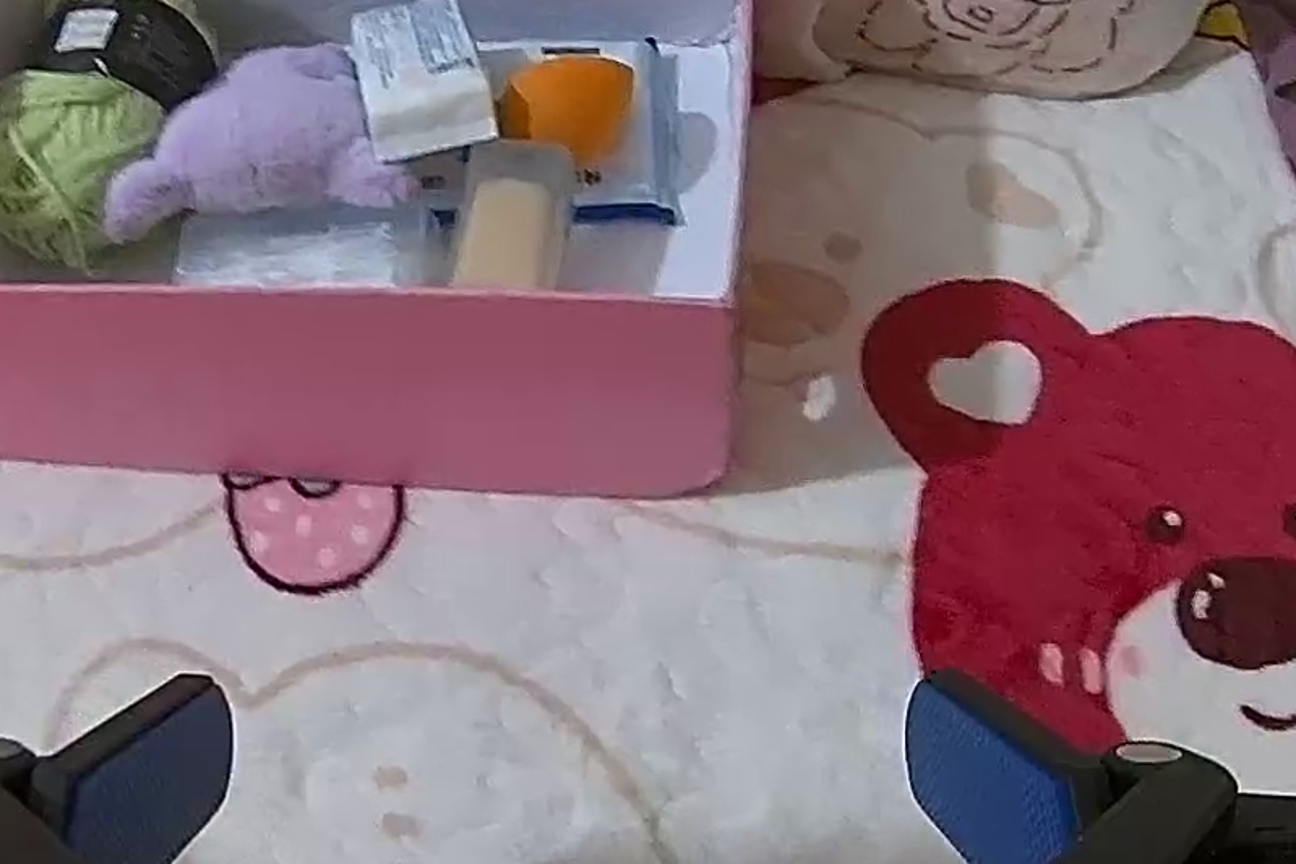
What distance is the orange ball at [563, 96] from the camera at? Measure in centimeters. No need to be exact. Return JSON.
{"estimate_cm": 39}

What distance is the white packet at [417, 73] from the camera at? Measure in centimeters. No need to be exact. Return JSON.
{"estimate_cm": 38}

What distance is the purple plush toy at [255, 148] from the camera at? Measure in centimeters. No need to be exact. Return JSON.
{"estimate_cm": 37}

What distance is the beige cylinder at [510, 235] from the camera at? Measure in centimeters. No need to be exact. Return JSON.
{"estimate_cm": 38}

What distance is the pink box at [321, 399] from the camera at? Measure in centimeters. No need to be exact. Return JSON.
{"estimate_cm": 33}

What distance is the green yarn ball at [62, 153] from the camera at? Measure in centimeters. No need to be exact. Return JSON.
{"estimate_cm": 38}

